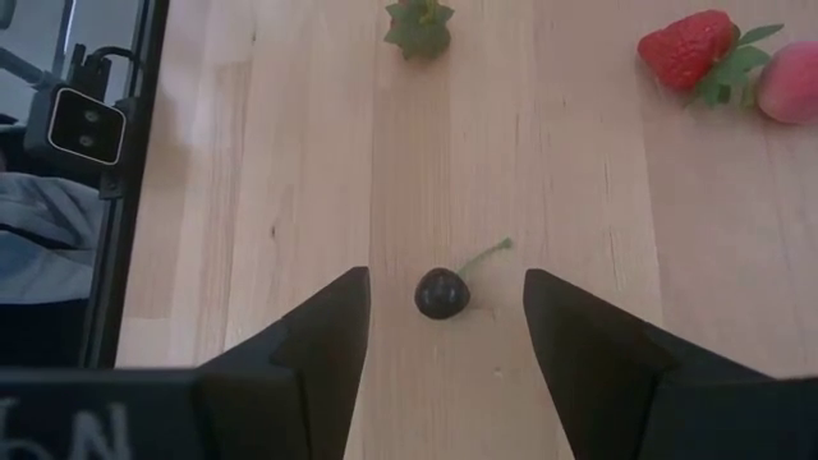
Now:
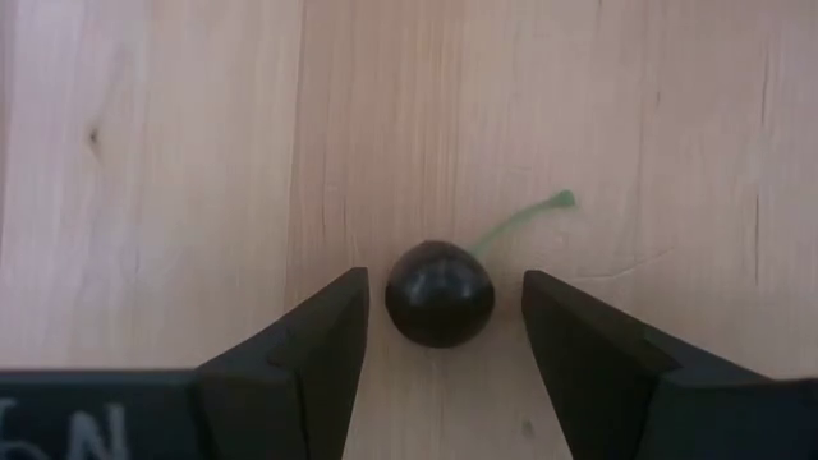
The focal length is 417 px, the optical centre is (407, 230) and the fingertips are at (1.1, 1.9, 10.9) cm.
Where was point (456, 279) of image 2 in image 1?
[448, 286]
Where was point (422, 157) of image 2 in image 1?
[433, 227]
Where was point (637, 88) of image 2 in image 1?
[539, 183]
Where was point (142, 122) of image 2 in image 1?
[296, 222]
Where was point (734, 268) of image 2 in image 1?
[602, 270]
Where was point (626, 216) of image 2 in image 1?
[541, 249]
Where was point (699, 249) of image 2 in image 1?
[582, 263]
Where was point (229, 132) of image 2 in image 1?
[338, 224]
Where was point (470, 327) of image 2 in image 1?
[456, 310]
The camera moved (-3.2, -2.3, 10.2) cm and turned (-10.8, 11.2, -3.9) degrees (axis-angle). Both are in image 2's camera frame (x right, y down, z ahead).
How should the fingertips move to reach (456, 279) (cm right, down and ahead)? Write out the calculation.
Same point in image 1: (448, 286)
Lens distortion: small
With the camera's turn undone = (448, 286) rotated by (10.8, -11.2, 3.9) degrees = (365, 207)
Shift in x = 365 - 456 = -91 px
Pixels from centre = 365 - 407 = -42 px
Depth = (focal length × move right - pixels from centre × move ahead) / shift = (417 × (-3.2) - (-42) × 10.2) / (-91) = (-1334.4 - (-428.4)) / (-91) = -906 / (-91) = 10.0 cm
Right of the camera = (x - centre x) × depth / focal length = (456 - 407) × 10.0 / 417 = 1.2 cm
Down from the camera = (y - centre y) × depth / focal length = (279 - 230) × 10.0 / 417 = 1.2 cm
Offset = (right, down, depth) - fingertips = (1.2, 1.2, 10.0) - (1.1, 1.9, 10.9) = (0.1, -0.7, -0.9) cm
If I closed now, would that point be between the fingertips? yes
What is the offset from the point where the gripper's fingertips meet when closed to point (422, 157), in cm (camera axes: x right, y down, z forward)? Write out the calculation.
Same point in image 1: (433, 227)
Lens distortion: small
With the camera's turn undone = (433, 227) rotated by (10.8, -11.2, 3.9) degrees = (354, 146)
Shift in x = 354 - 422 = -68 px
Pixels from centre = 354 - 407 = -53 px
Depth = (focal length × move right - pixels from centre × move ahead) / shift = (417 × (-3.2) - (-53) × 10.2) / (-68) = (-1334.4 - (-540.6)) / (-68) = -793.8 / (-68) = 11.7 cm
Right of the camera = (x - centre x) × depth / focal length = (422 - 407) × 11.7 / 417 = 0.4 cm
Down from the camera = (y - centre y) × depth / focal length = (157 - 230) × 11.7 / 417 = -2.0 cm
Offset = (right, down, depth) - fingertips = (0.4, -2.0, 11.7) - (1.1, 1.9, 10.9) = (-0.7, -3.9, 0.8) cm
If I closed now, would that point be between the fingertips? no
